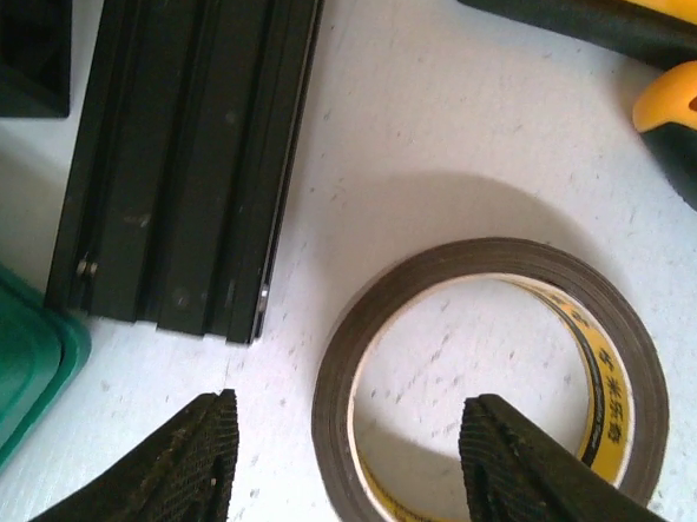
Give the depth of the spot at pixel [668, 174] relative to the camera. A rough figure will do. Write numbers in words.
one hundred thirty-eight millimetres
how far away is the tape roll at [628, 348] from the camera in this shot
A rough figure will do. Write numbers in words.
one hundred thirty millimetres
What's the as-the-crow-flies distance from the spot at pixel [481, 296] to the spot at pixel [490, 81]? A rough figure will do. Write numbers in words.
seventy millimetres
Tell me how far into the scene the spot at pixel [85, 480] sits, measured from the camera. A rough figure will do. Write numbers in words.
one hundred fifty millimetres
Tell me how far into the scene the spot at pixel [494, 235] sits, measured from the camera. A rough figure will do. Write numbers in words.
one hundred fifty millimetres
